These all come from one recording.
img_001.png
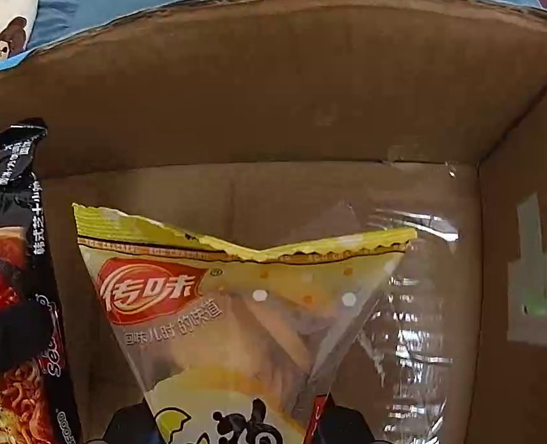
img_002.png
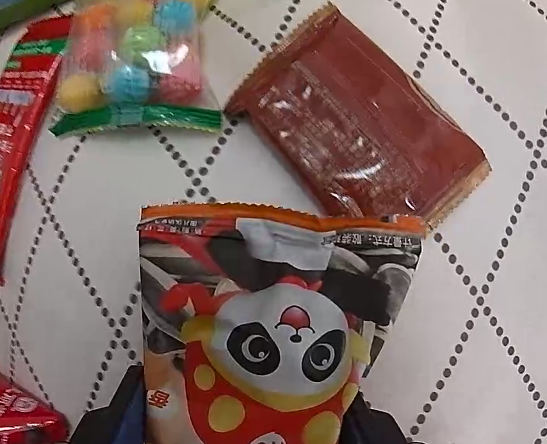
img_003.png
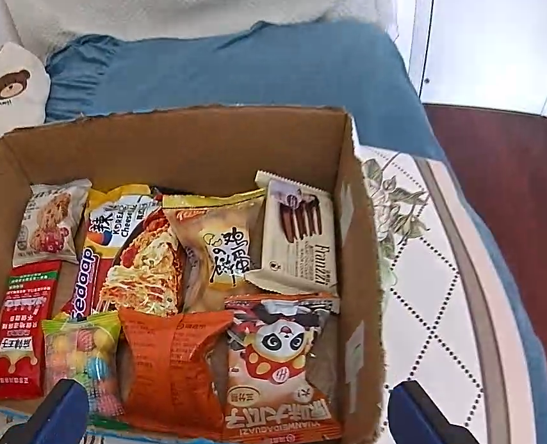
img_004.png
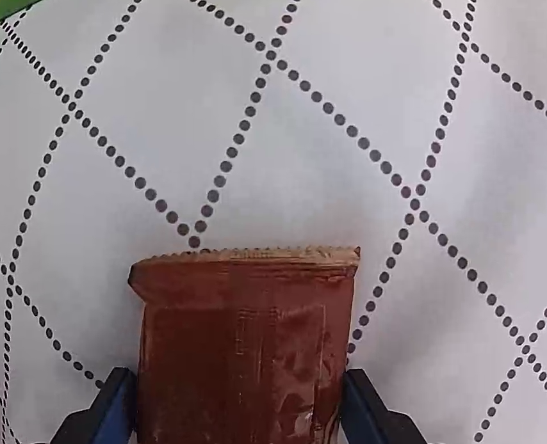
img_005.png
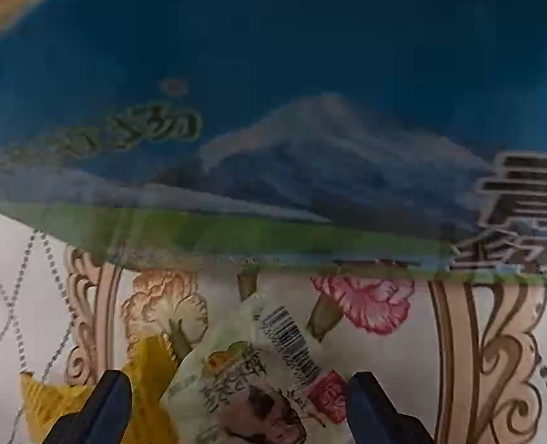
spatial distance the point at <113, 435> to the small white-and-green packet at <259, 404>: 5 centimetres
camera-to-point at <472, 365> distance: 11 centimetres
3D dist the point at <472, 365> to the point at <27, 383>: 19 centimetres
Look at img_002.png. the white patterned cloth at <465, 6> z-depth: 13 centimetres
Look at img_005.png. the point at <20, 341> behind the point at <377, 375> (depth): 7 centimetres
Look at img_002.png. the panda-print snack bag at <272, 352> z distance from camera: 9 centimetres
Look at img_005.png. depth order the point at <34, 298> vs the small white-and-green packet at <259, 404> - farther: The point at <34, 298>
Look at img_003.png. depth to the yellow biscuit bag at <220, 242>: 30 centimetres
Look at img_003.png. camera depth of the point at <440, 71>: 165 centimetres
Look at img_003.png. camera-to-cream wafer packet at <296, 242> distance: 31 centimetres
